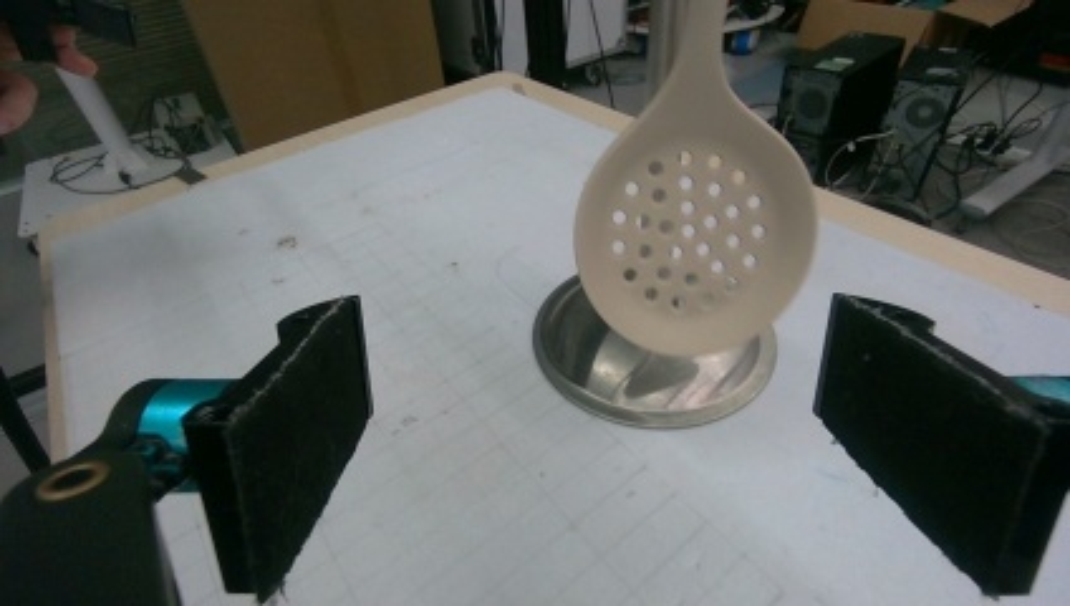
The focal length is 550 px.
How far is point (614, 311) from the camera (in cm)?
25.6
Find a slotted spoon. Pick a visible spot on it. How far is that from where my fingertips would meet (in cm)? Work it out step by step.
Where the fingertips would meet: pixel (578, 334), depth ≈ 11.2 cm
Slotted spoon: pixel (697, 215), depth ≈ 24.0 cm
Forward = object depth - fingertip depth = 24.0 - 11.2 = 12.8 cm
Right of the fingertips ≈ 6.3 cm
Down from the fingertips ≈ -4.4 cm
Straight-line distance = √(forward² + right² + down²) = √(12.8² + 6.3² + (-4.4)²) = 14.9 cm
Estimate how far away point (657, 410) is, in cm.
29.3
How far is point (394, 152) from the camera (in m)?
0.579
